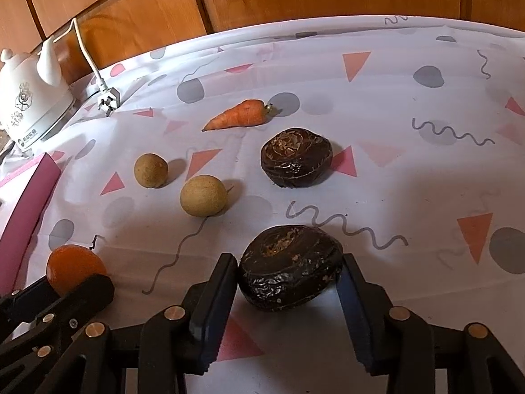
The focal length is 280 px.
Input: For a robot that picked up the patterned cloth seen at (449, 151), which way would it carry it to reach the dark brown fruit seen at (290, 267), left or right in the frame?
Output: Left.
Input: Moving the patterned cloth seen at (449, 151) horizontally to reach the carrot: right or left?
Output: Left.
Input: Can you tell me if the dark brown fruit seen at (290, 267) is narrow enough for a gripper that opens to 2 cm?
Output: Nope.
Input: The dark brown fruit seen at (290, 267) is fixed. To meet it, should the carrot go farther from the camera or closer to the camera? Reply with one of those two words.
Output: Closer.
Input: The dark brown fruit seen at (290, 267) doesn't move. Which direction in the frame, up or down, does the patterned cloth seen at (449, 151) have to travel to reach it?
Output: Down.
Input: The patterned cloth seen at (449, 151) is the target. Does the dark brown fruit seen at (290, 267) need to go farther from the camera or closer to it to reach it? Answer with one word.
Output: Farther.
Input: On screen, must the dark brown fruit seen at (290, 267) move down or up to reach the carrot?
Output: Up.
